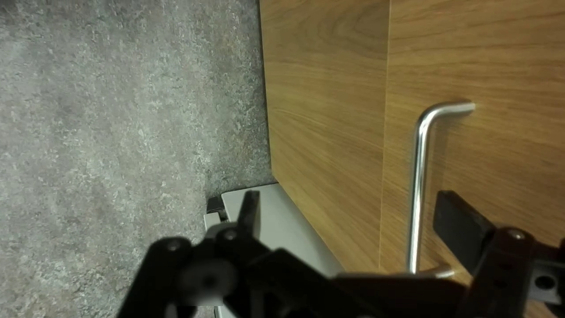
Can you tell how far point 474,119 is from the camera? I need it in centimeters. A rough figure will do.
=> Estimated at 16 centimeters.
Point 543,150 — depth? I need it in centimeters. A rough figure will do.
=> The depth is 13 centimeters.
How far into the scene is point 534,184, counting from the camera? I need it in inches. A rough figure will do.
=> 5 inches from the camera.
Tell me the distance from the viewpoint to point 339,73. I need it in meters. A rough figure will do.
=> About 0.40 meters.
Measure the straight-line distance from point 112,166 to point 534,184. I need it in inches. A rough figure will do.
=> Around 36 inches.
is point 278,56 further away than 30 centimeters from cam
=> Yes.
